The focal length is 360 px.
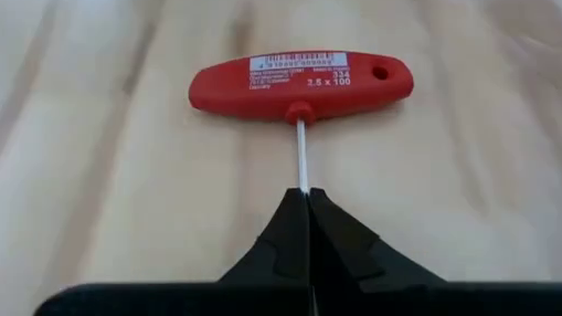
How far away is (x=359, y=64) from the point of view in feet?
0.370

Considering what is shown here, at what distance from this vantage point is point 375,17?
13.1cm

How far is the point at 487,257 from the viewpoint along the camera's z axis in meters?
0.093

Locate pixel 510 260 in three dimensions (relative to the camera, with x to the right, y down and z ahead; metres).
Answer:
(0.059, 0.026, 0.092)

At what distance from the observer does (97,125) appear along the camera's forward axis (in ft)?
0.370

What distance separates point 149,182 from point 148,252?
2.0 cm

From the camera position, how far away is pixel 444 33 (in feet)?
0.416

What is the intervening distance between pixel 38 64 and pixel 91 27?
0.023m

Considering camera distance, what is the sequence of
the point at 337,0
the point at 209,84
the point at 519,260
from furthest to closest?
the point at 337,0, the point at 209,84, the point at 519,260

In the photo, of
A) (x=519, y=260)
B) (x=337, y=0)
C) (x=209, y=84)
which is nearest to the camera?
(x=519, y=260)

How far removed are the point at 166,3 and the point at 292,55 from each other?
0.060 meters

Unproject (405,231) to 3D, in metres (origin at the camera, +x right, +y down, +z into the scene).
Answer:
(0.033, 0.020, 0.096)

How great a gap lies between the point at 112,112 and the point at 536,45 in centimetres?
14.7

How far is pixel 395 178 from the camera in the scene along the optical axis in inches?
4.06

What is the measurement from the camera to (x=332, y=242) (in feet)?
0.242

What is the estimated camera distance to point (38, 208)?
10.1 cm

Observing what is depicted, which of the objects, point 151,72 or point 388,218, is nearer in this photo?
point 388,218

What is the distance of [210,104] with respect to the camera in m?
0.111

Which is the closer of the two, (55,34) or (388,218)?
(388,218)

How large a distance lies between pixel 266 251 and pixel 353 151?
0.164 feet

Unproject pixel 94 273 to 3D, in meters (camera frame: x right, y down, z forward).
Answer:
(-0.049, 0.030, 0.093)

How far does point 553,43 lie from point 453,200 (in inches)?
2.96

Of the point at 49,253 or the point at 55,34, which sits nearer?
the point at 49,253
